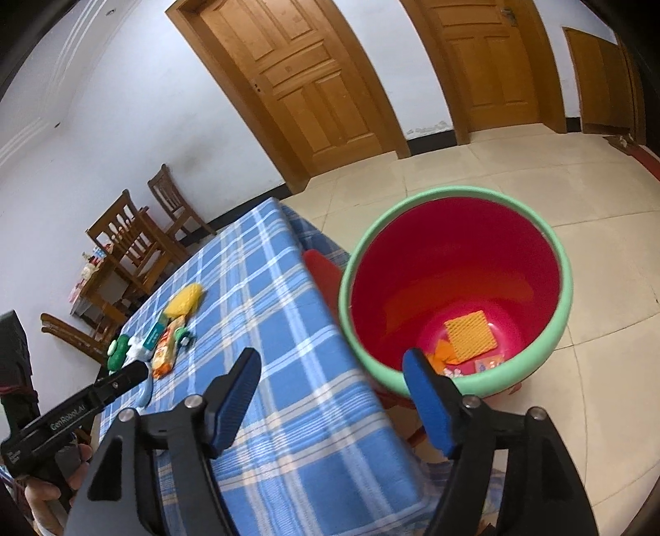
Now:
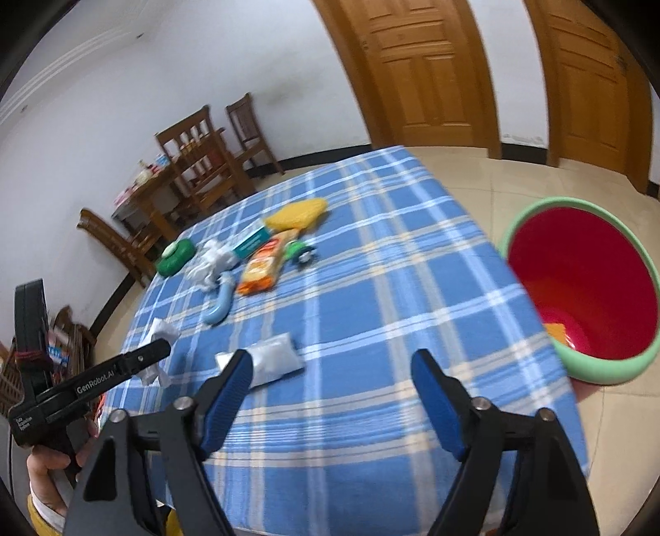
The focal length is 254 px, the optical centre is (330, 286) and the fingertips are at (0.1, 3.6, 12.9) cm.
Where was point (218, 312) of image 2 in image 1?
[144, 396]
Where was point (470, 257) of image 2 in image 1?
[291, 310]
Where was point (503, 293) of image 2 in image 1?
[312, 340]
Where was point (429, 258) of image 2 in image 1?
[260, 321]
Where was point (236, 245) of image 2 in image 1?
[144, 341]
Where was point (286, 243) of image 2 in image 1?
[174, 331]
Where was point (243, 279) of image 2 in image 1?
[153, 367]
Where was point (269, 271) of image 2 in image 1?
[165, 358]
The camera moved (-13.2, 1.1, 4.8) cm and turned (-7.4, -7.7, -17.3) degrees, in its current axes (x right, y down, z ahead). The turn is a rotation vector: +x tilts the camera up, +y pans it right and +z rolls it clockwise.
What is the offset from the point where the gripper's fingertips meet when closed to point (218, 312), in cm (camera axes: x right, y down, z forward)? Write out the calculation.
In image 1: (144, 396)
Lens distortion: too large to triangulate
Depth by eye: about 26.4 cm
Right of the camera: about -12.6 cm
Down from the camera: about 2.9 cm
Offset = (right, down, depth) - fingertips = (-12.6, 2.9, 26.4) - (0.1, 3.6, 12.9) = (-12.7, -0.7, 13.5) cm
Is that point where the fingertips would close? no
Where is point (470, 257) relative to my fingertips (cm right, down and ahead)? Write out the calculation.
In image 1: (291, 310)
Lens distortion: too large to triangulate
Depth by eye: about 20.2 cm
Right of the camera: about 12.5 cm
Down from the camera: about -2.7 cm
Offset = (right, down, depth) - fingertips = (12.5, -2.7, 20.2) - (0.1, 3.6, 12.9) = (12.4, -6.3, 7.3) cm
Is that point where the fingertips would close? no
